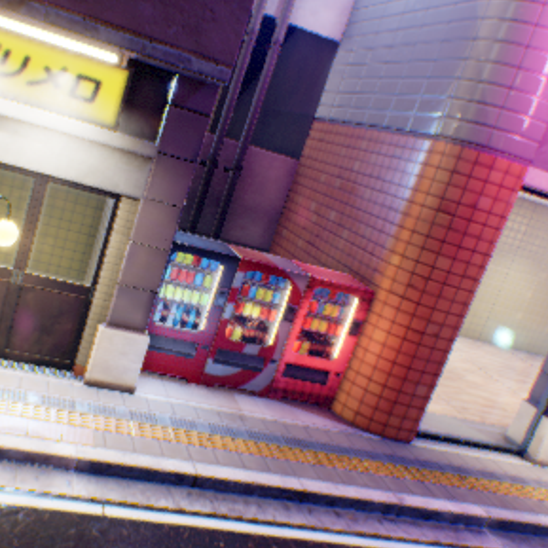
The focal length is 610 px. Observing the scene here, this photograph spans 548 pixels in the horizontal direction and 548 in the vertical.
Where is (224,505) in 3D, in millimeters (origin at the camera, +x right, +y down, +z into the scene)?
(-598, 2583, 6834)

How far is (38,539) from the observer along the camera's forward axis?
17.2 feet

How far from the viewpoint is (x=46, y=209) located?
9958 millimetres

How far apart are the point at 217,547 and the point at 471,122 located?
6.52 m

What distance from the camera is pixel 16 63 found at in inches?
254

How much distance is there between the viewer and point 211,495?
6.90m

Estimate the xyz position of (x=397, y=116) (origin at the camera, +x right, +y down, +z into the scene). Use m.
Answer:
(1.92, -2.58, 10.26)

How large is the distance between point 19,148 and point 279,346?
4781mm

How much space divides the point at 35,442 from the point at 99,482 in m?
0.81

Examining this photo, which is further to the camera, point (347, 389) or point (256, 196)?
point (256, 196)

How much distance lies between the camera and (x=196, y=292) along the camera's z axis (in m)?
8.80

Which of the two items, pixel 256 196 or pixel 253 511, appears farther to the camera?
pixel 256 196

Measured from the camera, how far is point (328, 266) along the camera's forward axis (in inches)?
438

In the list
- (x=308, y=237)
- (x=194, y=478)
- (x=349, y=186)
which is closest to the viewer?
(x=194, y=478)

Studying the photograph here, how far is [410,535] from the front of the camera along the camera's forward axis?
7.74m

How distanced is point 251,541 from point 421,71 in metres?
7.37

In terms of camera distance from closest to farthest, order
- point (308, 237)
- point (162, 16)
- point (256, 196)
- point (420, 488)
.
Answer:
point (162, 16)
point (420, 488)
point (308, 237)
point (256, 196)

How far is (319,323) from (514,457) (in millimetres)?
4249

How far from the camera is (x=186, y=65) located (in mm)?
6278

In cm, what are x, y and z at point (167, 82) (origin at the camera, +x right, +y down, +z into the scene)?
(-134, -235, 728)

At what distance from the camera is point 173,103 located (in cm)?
722

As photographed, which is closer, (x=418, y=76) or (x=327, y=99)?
(x=418, y=76)

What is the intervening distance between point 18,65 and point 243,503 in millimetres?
5610
